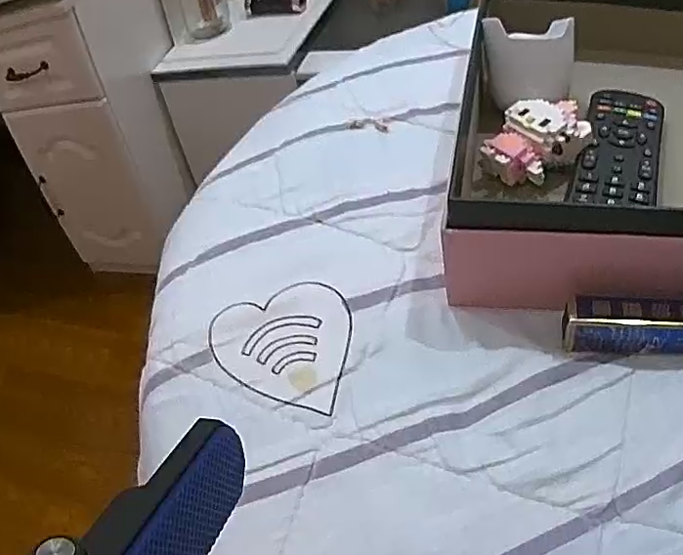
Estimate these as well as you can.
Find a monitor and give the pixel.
I don't see any monitor in this image.
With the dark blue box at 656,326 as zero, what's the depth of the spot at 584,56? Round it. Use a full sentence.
The front-to-back separation from the dark blue box at 656,326 back to the spot at 584,56 is 16 centimeters.
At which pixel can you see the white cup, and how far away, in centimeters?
527,58, 31 centimeters
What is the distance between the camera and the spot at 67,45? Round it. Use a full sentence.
The depth at the spot at 67,45 is 90 centimeters.
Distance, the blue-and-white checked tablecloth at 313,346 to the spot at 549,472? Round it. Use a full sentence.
There isn't a blue-and-white checked tablecloth in this view.
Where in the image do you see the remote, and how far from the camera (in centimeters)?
617,149, 28 centimeters
